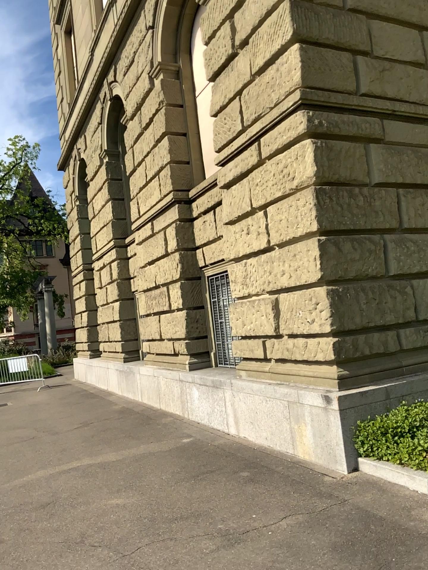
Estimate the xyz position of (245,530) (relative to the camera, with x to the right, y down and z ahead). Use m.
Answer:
(0.23, 1.83, 3.44)

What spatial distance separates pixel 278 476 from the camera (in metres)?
4.40

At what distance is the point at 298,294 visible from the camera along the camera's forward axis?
4.88 meters

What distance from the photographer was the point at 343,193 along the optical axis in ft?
16.1

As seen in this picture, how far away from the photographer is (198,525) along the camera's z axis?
11.8ft

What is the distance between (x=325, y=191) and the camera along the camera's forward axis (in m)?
4.83

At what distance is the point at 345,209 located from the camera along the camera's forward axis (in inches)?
192

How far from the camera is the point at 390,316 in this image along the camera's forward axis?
4.82m

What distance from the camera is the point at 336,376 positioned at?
15.3ft

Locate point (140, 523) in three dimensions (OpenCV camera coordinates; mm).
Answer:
(-570, 1921, 3713)

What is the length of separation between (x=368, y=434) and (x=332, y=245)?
1.84 meters

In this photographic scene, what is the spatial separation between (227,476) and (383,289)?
243 centimetres

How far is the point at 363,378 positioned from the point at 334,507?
1.41 metres

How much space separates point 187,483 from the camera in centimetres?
443

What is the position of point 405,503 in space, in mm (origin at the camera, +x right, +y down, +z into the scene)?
(1470, 1714, 3607)
